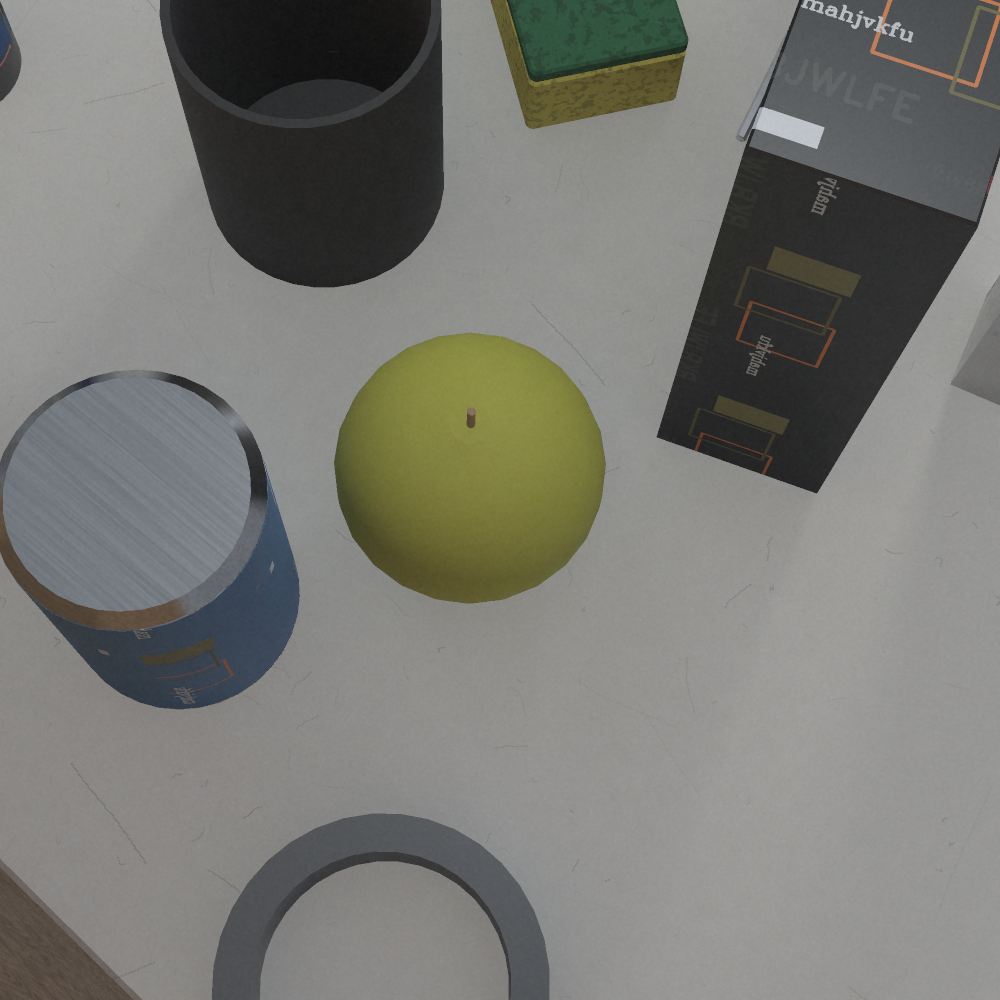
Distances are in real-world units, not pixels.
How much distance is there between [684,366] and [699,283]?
88 millimetres

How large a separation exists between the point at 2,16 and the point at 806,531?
328 mm

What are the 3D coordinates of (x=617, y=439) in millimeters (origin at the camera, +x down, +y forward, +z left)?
(-20, 595, -40)

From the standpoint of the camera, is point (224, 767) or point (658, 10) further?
point (658, 10)

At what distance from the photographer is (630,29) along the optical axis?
602mm

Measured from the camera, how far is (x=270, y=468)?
23.20 inches

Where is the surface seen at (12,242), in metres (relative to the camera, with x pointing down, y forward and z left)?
(-0.090, 0.614, 0.170)

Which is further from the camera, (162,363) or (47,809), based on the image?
(162,363)

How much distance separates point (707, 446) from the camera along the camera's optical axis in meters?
0.586

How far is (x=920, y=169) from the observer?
0.411 meters

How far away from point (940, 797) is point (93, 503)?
0.280m

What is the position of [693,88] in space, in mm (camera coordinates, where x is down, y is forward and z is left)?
(-149, 639, -70)

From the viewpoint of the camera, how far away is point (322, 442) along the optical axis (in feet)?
1.944

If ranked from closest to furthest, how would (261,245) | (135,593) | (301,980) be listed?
(135,593) → (301,980) → (261,245)

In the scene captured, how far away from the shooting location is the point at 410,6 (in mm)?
563

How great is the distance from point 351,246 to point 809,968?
27.4 cm

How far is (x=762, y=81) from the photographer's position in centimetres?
63.9

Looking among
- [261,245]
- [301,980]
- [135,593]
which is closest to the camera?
[135,593]

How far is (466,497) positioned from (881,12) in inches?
6.97

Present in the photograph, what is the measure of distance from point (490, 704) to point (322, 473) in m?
0.096

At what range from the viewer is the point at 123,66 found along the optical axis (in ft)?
2.089

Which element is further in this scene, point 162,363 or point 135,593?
point 162,363

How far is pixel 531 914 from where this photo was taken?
20.53 inches
